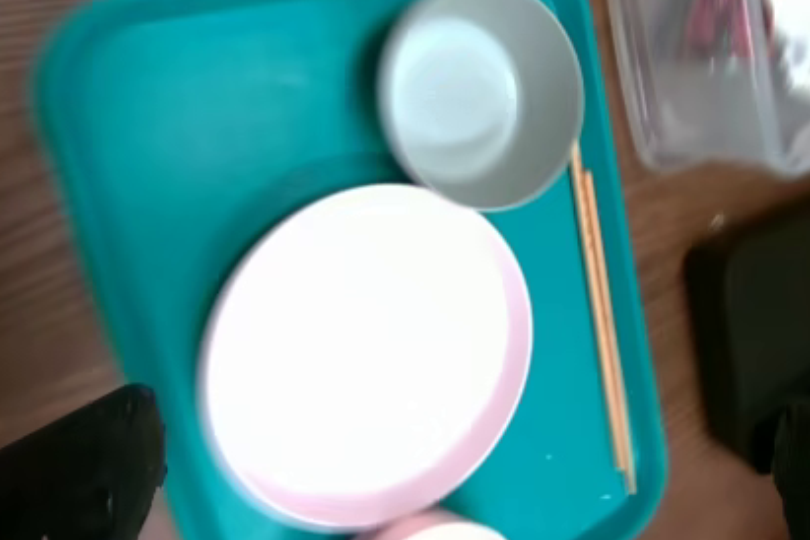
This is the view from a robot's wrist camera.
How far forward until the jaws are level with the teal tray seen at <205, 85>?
Estimated 22.9 cm.

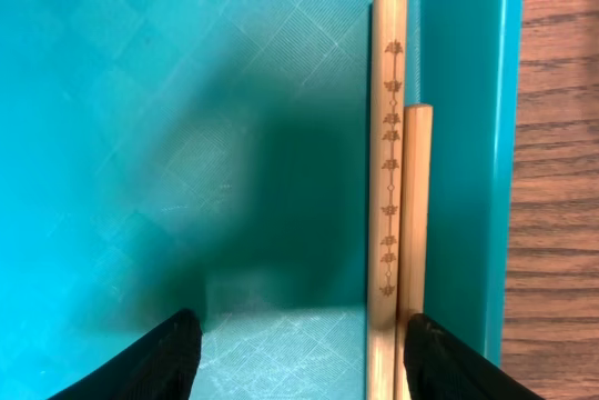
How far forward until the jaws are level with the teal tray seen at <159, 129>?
Estimated 1.9 cm.

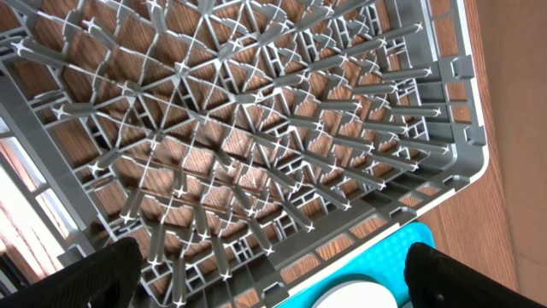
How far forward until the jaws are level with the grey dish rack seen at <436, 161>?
Estimated 31.1 cm.

